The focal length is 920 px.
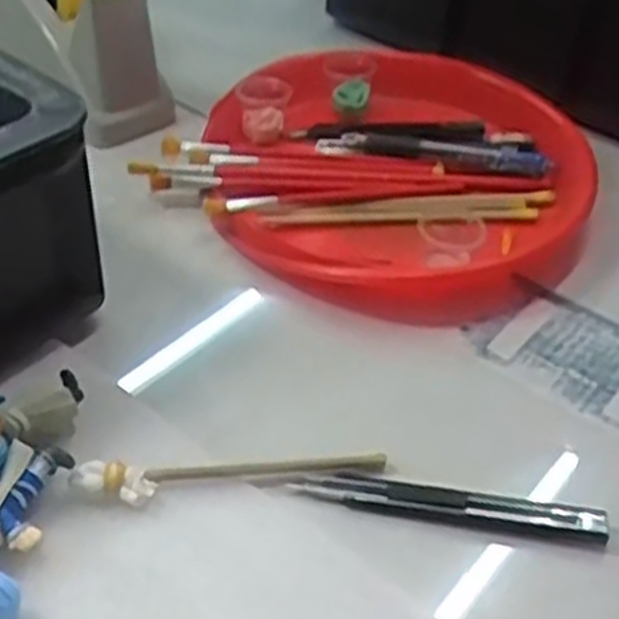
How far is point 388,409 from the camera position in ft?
1.609

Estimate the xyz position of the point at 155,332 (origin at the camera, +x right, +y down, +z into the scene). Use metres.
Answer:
(-0.085, 0.013, 0.510)

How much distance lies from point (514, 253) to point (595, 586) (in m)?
0.217

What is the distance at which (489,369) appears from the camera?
487mm

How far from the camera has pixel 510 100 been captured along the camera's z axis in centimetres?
63.9

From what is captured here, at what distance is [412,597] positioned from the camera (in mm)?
386

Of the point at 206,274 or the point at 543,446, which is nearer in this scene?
the point at 543,446

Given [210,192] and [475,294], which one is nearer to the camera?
[475,294]

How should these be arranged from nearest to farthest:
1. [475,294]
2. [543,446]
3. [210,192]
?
[543,446] → [475,294] → [210,192]

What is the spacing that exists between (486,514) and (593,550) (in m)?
0.048

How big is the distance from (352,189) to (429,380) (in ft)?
0.536

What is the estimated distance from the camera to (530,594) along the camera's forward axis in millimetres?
386

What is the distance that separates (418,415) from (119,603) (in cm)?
18.8

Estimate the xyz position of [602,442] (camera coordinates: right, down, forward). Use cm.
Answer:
(14.5, 6.6, 45.7)

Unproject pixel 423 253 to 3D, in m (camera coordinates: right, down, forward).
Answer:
(0.065, -0.032, 0.525)

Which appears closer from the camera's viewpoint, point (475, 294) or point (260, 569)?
point (260, 569)

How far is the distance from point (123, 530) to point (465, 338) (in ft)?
0.694

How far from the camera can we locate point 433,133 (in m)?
0.614

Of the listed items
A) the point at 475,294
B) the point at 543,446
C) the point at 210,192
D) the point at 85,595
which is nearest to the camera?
the point at 85,595

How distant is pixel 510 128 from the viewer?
63.8 cm

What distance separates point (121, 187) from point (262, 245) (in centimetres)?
10.4

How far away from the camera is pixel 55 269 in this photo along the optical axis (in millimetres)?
474

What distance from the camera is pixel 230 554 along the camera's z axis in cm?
38.9
